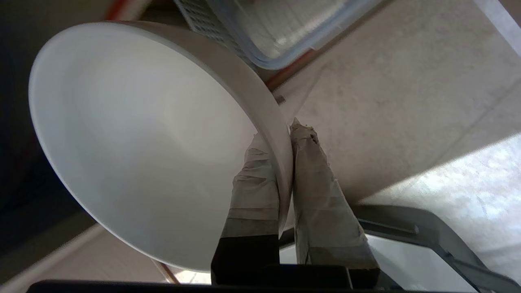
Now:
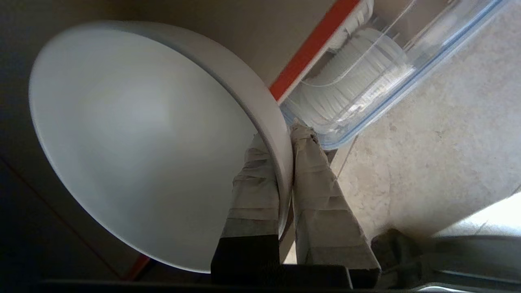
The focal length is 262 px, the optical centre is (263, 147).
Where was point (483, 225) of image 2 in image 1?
[399, 197]
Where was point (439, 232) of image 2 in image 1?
[362, 200]
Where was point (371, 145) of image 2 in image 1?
[317, 107]
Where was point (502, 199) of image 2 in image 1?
[418, 173]
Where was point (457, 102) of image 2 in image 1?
[399, 76]
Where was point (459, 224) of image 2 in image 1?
[379, 194]
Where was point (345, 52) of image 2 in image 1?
out of view
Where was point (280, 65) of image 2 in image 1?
out of view
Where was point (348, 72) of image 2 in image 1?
out of view
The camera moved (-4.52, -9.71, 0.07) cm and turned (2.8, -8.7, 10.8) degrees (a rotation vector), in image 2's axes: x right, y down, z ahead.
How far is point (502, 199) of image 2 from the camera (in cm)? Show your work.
Same point in image 1: (418, 173)
Lens distortion: small
Without the rotation = (418, 173) rotated by (-2.8, 8.7, -10.8) degrees = (482, 153)
Disparity in y = 153 − 199 = -46 px
Pixels from centre = 153 − 147 = 6 px
Depth = (focal length × move down − pixels from centre × move ahead) ÷ disparity = (262 × (-9.71) − 6 × 0.07) ÷ (-46) = (-2544.02 − 0.42) ÷ (-46) = -2544.44 ÷ (-46) = 55.3 cm
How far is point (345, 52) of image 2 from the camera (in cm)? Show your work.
Same point in image 1: out of view, so can't triangulate
Depth ≈ 32.0 cm
